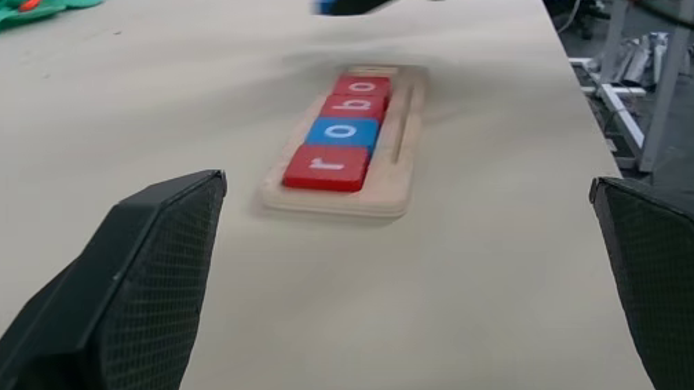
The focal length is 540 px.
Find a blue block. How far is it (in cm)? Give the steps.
Pixel: (332, 131)
Opposite edges: (311, 130), (377, 134)
Size in pixels = √((377 - 311)² + (134 - 130)²) = 66 px
Real size ≈ 3.0 cm
Distance from the camera = focal length · real size / size in pixels = 540 · 3.0 / 66 = 24.5 cm
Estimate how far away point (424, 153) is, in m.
0.248
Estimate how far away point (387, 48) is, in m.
0.365
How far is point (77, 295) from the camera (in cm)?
5.9
